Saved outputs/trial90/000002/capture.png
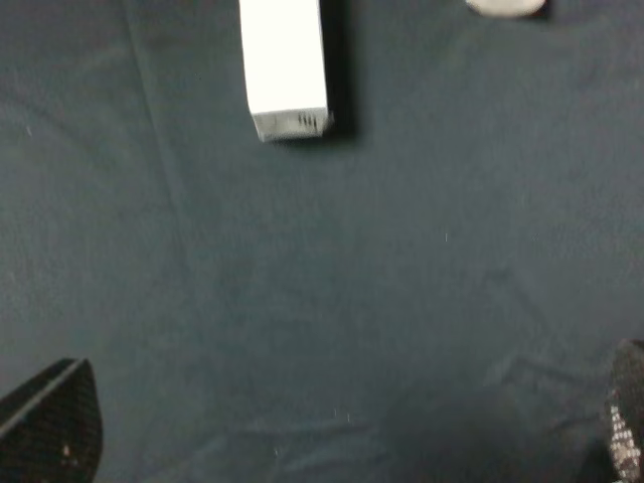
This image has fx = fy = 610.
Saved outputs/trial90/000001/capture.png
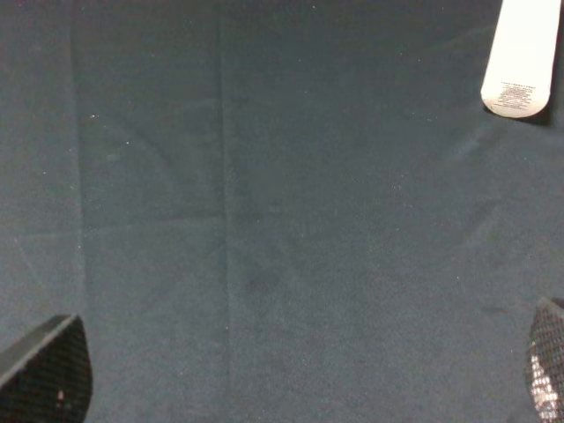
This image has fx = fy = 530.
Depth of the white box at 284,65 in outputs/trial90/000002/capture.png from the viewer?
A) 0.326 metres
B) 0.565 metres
A
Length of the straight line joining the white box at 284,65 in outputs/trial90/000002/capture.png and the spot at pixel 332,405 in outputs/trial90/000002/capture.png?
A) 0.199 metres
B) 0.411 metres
A
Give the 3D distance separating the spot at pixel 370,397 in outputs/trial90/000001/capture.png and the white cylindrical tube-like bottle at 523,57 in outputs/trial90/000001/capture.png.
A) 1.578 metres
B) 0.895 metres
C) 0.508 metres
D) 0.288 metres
D
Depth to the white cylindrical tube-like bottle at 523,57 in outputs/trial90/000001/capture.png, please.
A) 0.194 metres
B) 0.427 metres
B
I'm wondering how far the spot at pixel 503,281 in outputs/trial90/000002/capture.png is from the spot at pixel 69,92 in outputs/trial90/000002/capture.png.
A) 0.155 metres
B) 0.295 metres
B
